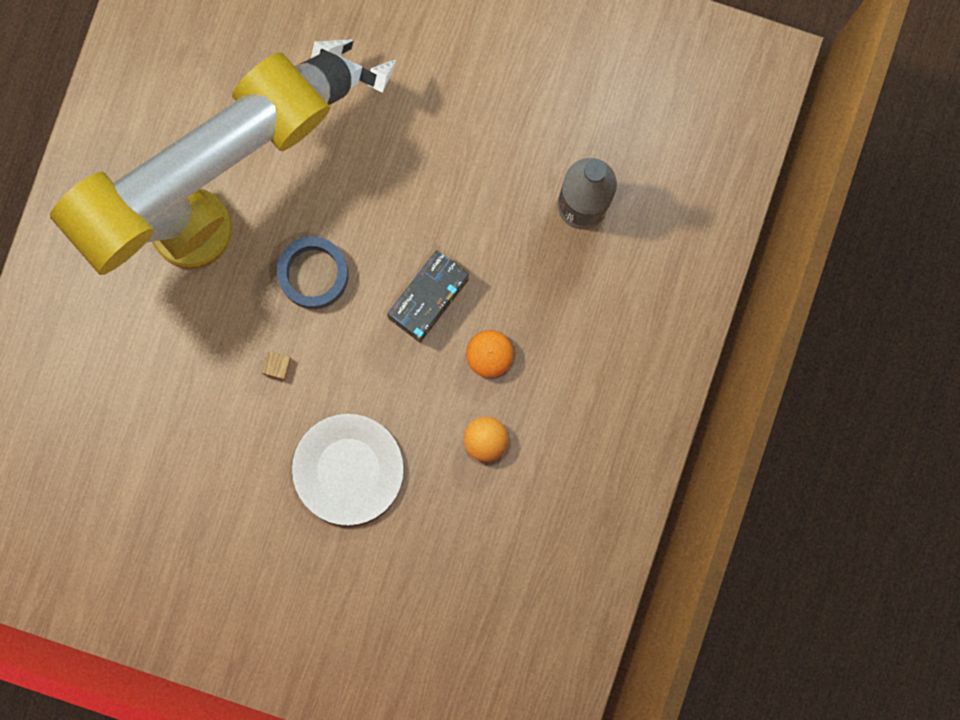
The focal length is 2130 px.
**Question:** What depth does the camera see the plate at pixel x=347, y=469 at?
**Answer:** roughly 10.4 feet

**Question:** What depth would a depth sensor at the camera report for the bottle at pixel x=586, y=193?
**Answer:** roughly 9.8 feet

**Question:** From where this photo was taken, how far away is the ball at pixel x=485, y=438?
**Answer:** roughly 10.2 feet

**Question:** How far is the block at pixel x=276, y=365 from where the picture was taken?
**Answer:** roughly 10.4 feet

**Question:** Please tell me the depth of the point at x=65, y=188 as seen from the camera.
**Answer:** roughly 10.5 feet

